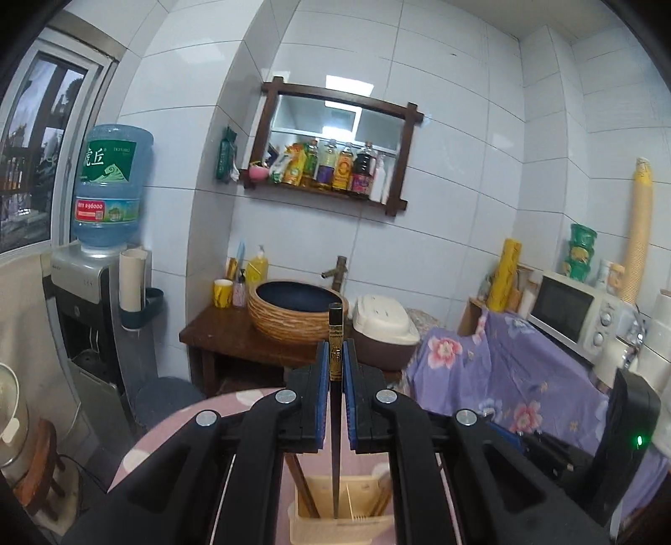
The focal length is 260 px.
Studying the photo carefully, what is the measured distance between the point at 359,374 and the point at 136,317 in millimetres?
787

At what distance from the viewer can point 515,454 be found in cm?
4.4

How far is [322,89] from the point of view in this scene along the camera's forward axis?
948 millimetres

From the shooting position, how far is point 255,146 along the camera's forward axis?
1.02 metres

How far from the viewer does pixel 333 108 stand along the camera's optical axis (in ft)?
3.35

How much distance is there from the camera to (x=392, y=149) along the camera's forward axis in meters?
1.09

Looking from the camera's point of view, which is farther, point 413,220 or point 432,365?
point 413,220

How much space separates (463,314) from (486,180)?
754 mm

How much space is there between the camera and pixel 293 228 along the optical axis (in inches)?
45.44

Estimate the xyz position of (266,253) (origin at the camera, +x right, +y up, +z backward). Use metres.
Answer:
(-0.331, 0.130, -1.174)

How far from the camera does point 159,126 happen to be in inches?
24.67

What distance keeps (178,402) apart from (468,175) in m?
1.66

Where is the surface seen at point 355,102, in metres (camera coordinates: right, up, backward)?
(0.087, 0.825, -0.976)

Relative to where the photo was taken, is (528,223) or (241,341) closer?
(241,341)

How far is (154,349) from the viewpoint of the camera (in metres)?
0.84

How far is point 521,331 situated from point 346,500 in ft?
3.14

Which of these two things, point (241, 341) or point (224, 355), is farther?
point (224, 355)
